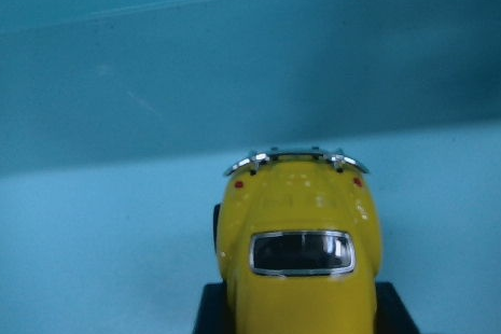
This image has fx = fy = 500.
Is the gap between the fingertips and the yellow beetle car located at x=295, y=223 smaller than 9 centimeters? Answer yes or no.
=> yes
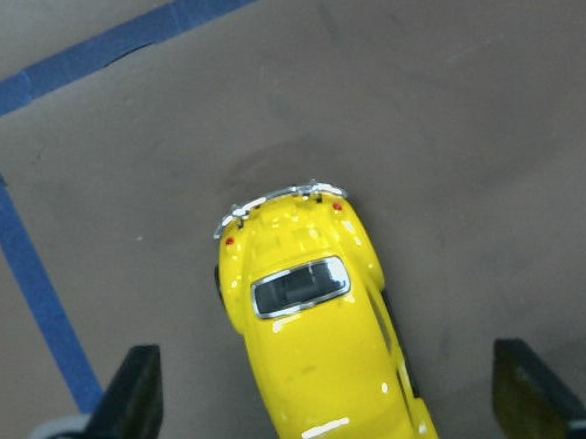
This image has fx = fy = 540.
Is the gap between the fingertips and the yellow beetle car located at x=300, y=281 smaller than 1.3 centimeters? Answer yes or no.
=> no
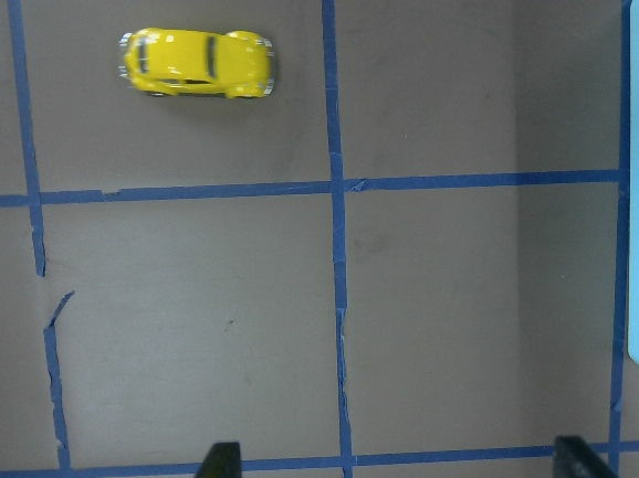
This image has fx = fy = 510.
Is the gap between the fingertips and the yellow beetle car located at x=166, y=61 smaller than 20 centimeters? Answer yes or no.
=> no
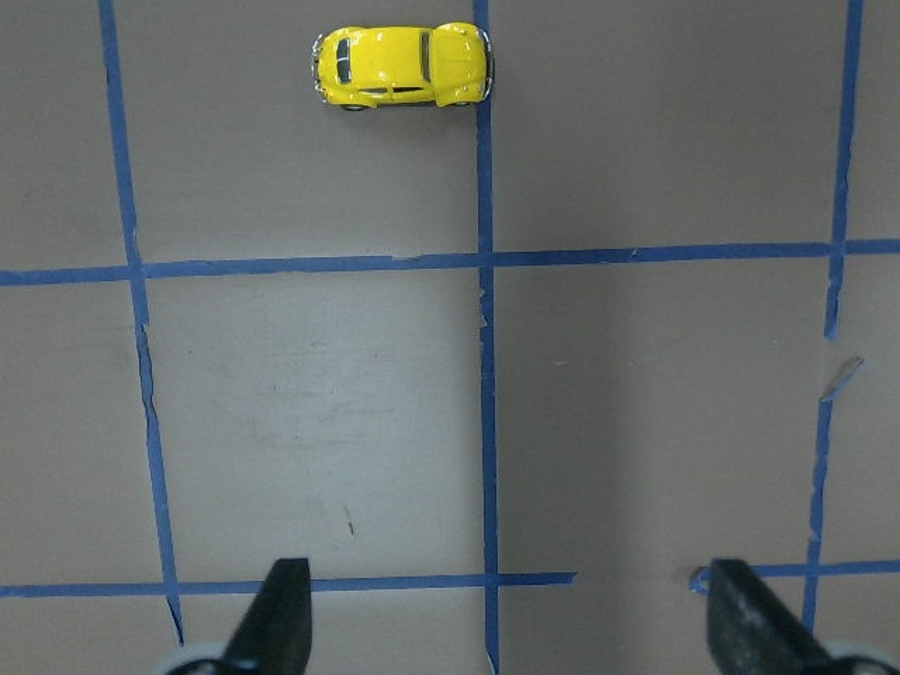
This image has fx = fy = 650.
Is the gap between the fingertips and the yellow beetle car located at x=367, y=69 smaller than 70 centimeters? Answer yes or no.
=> yes
